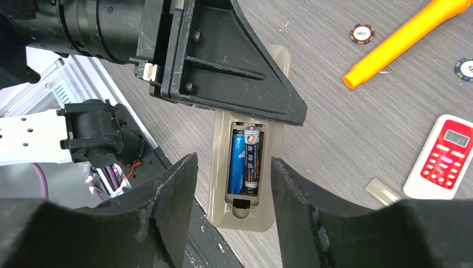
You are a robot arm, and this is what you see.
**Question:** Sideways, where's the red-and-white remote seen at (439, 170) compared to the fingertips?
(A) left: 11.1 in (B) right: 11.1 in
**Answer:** B

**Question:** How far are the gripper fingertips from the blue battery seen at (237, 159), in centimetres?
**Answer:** 1.3 cm

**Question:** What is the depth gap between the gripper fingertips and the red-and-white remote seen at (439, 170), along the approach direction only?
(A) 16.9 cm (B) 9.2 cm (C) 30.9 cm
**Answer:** B

